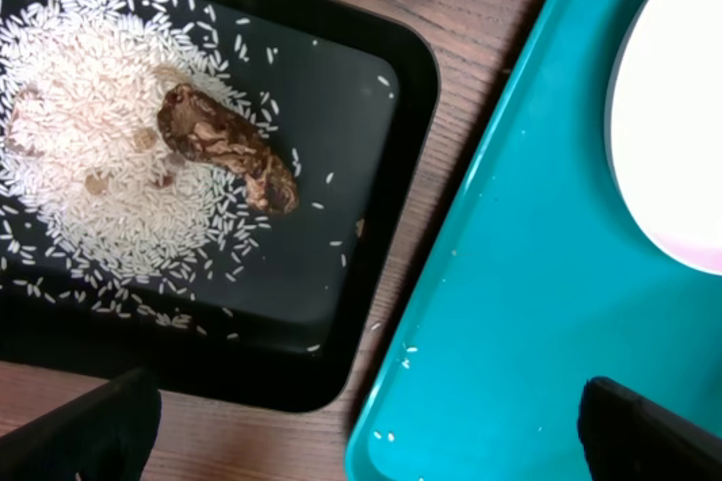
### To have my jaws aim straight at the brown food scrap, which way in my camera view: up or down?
Up.

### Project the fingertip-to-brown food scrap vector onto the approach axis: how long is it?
About 12 centimetres.

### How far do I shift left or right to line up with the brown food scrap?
Left: 6 centimetres.

